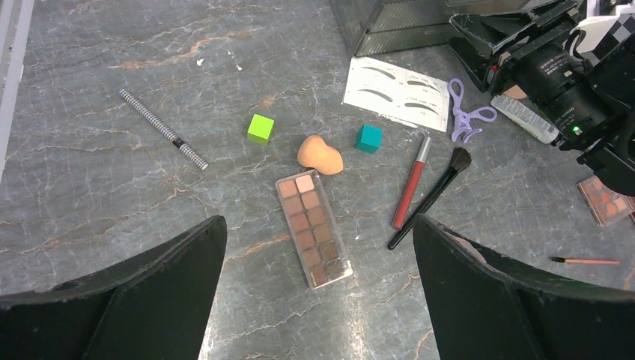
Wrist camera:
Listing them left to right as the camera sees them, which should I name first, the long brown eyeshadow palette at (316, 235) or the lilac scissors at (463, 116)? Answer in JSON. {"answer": "the long brown eyeshadow palette"}
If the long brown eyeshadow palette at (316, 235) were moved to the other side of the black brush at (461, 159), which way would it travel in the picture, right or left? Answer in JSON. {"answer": "right"}
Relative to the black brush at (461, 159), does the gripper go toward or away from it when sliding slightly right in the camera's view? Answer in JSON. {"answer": "toward"}
